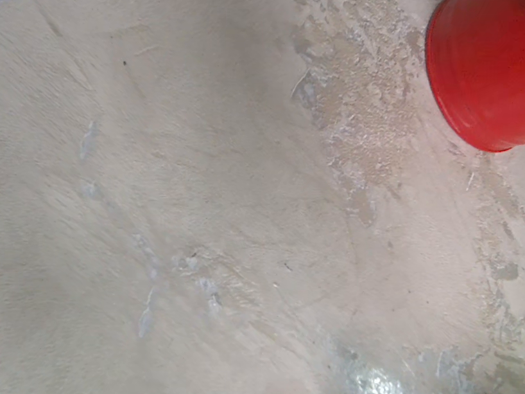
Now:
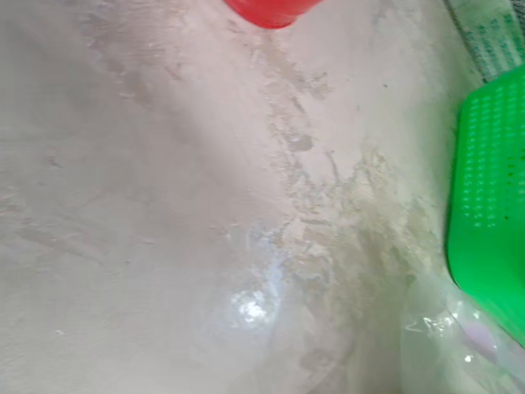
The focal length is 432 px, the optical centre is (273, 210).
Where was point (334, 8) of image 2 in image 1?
out of view
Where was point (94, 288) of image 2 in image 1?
[299, 385]
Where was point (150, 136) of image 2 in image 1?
[366, 249]
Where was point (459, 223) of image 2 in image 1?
out of view
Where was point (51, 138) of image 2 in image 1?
[289, 244]
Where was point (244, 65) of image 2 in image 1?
[459, 187]
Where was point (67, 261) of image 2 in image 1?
[282, 355]
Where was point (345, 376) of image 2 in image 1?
out of view
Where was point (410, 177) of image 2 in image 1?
out of view
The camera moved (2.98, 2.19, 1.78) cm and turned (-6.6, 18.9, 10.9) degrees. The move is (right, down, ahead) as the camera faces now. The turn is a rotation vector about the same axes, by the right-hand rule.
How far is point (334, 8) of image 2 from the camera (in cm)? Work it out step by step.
Match in image 1: out of view, so can't triangulate
Depth ≈ 29.7 cm
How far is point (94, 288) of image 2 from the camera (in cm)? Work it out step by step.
Match in image 1: (299, 385)
Lens distortion: small, but non-square pixels can throw off triangulation
Depth ≈ 16.6 cm
